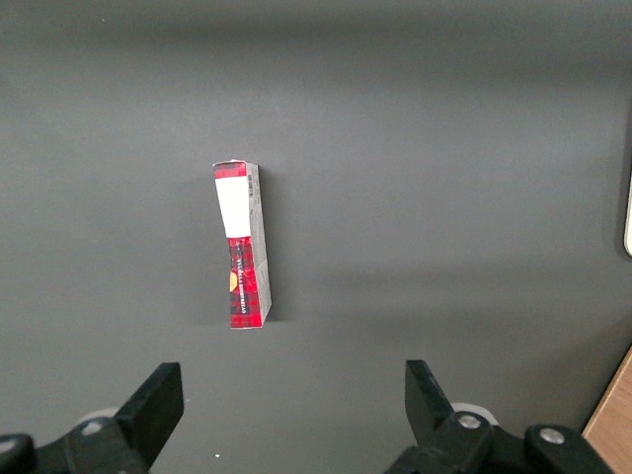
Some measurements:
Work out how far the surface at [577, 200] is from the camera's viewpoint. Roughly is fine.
523 mm.
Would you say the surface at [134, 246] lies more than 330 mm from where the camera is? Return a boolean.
True
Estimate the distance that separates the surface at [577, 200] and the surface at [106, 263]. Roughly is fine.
662 mm.
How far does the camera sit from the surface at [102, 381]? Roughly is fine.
575 mm.
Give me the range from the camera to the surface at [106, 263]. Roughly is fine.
539 mm.
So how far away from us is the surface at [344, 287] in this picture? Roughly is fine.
547 mm.
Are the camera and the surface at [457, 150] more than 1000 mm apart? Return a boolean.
False
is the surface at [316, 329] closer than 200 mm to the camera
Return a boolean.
False
